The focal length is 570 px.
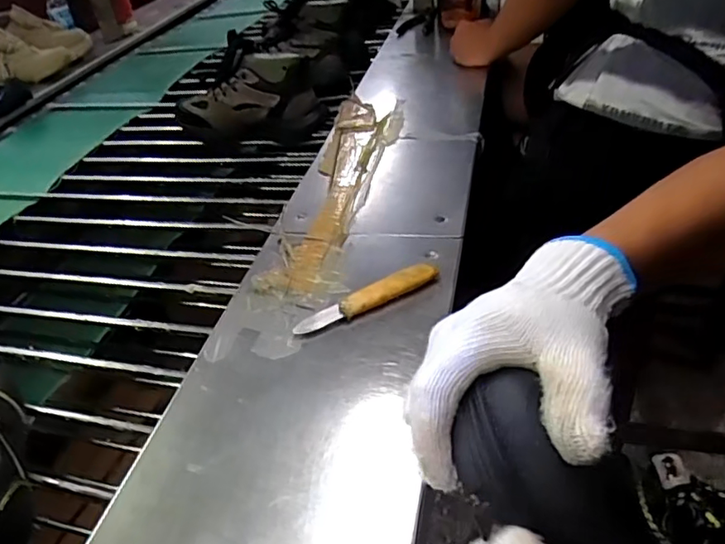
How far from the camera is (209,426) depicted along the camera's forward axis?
47.5cm

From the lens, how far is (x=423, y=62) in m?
1.200

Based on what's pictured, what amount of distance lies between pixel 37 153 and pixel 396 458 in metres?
1.028

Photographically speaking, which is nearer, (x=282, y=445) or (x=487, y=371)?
(x=487, y=371)

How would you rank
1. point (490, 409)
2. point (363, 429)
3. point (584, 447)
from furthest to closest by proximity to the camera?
1. point (363, 429)
2. point (490, 409)
3. point (584, 447)

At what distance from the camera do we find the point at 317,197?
2.509ft

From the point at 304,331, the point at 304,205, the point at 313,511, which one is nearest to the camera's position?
the point at 313,511

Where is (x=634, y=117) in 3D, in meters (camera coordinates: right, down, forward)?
(0.345, -0.198, 0.772)

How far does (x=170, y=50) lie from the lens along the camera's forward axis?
1624mm

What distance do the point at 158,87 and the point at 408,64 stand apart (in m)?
0.657

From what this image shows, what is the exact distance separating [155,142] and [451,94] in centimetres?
56.8

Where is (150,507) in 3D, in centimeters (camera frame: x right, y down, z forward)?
(-16.1, 18.0, 41.6)

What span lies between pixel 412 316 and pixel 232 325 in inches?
7.09

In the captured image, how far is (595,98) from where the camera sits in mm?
784

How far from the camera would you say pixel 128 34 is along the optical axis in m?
1.623

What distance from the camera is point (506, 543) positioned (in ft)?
0.858

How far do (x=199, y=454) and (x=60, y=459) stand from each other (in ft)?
1.766

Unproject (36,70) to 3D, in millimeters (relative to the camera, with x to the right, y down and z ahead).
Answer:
(-817, -503, 1354)

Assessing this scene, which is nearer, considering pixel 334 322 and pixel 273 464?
pixel 273 464

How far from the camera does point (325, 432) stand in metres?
0.457

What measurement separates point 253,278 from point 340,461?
0.875ft

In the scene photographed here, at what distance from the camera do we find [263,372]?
0.522 metres

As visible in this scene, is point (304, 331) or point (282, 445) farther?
point (304, 331)
